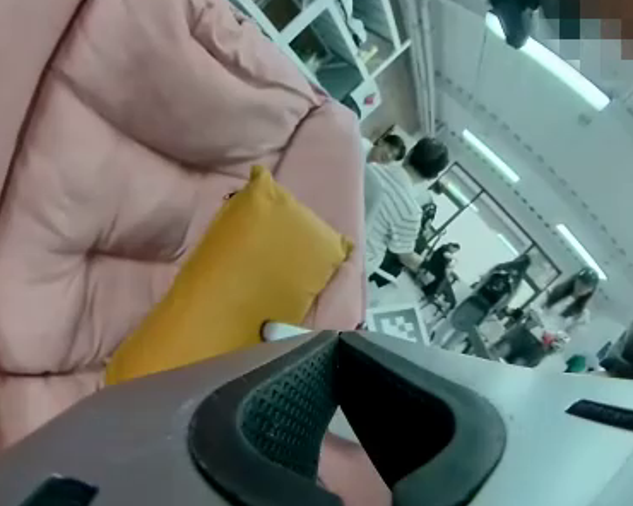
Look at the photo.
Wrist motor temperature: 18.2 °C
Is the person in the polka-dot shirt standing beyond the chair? No, the shirt is striped.
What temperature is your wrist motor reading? 18.2 °C
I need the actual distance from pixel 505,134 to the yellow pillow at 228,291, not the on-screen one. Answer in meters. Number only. 4.4
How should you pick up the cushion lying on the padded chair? Pinch a corner or edge of its soft fabric between your fingers and lift it gently.
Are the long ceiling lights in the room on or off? The ceiling lights are on.
